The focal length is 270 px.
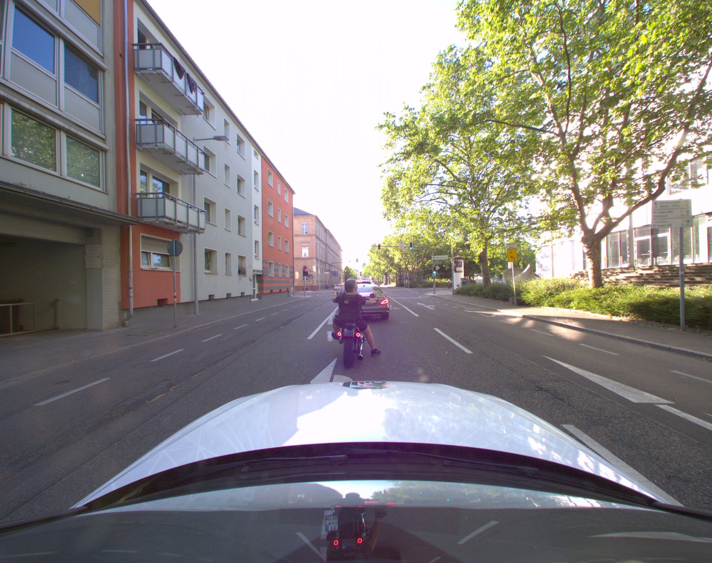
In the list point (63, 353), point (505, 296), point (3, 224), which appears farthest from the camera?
point (505, 296)

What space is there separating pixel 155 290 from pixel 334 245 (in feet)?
219

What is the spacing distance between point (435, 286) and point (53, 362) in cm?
5059

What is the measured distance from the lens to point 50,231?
310 inches

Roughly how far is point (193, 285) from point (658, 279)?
24.5 meters

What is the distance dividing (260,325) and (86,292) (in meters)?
5.76

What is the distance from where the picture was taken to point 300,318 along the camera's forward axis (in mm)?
11778

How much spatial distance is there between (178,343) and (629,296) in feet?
47.3

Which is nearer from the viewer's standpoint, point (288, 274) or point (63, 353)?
point (63, 353)

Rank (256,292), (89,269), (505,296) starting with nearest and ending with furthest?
1. (89,269)
2. (505,296)
3. (256,292)

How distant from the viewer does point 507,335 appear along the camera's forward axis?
7.34 metres

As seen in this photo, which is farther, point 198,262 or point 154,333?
point 198,262

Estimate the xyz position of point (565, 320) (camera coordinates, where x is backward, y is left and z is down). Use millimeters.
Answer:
(-9519, -7312, 1421)

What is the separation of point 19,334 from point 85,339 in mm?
2528

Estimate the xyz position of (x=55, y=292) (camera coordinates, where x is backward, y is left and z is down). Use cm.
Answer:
(-907, 1040, 40)

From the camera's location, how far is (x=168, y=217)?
1009 centimetres

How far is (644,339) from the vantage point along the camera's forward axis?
21.4ft

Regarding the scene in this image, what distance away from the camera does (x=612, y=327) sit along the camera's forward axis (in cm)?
808

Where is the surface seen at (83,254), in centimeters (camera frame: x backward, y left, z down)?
(-906, 944, -84)

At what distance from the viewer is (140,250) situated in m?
10.1

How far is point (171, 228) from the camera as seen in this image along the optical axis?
449 inches

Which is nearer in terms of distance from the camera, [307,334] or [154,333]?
[307,334]

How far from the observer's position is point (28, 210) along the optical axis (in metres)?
6.92
